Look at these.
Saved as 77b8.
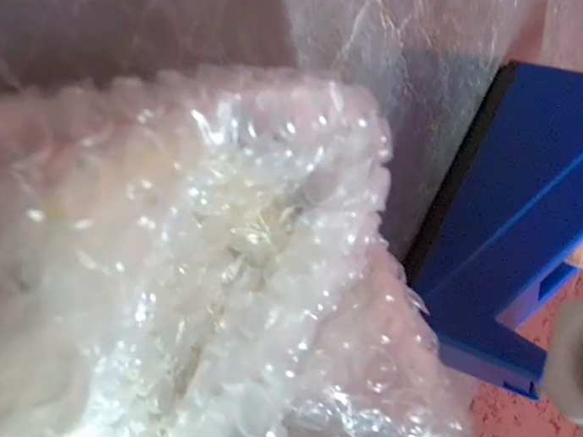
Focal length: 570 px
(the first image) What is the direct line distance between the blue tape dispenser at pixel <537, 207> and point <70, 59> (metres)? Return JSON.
{"estimate_m": 0.275}
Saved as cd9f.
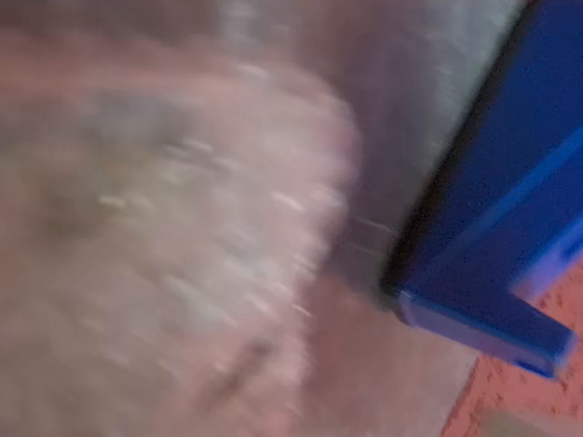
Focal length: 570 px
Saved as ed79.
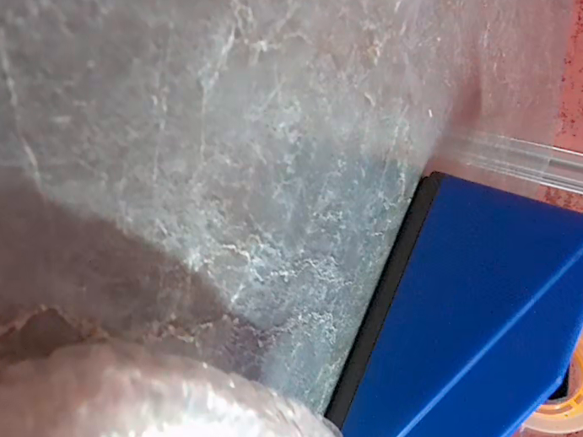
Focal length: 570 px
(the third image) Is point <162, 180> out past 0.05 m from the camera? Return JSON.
{"estimate": true}
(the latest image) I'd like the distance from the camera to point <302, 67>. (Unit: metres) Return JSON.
{"estimate_m": 0.143}
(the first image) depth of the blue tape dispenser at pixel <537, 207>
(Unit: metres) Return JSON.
{"estimate_m": 0.324}
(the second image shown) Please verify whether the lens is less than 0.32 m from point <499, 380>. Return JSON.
{"estimate": false}
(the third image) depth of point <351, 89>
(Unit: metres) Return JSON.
{"estimate_m": 0.175}
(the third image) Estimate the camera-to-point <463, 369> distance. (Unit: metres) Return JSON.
{"estimate_m": 0.258}
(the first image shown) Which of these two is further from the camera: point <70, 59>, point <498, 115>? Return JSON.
{"estimate": "point <498, 115>"}
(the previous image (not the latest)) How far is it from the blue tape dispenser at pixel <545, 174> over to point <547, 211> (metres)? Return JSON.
{"estimate_m": 0.015}
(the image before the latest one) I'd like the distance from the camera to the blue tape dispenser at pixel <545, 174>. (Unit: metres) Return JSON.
{"estimate_m": 0.281}
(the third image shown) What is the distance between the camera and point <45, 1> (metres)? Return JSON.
{"estimate_m": 0.067}
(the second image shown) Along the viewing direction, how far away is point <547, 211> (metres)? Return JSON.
{"estimate_m": 0.278}
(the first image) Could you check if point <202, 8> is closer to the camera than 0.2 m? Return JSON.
{"estimate": true}
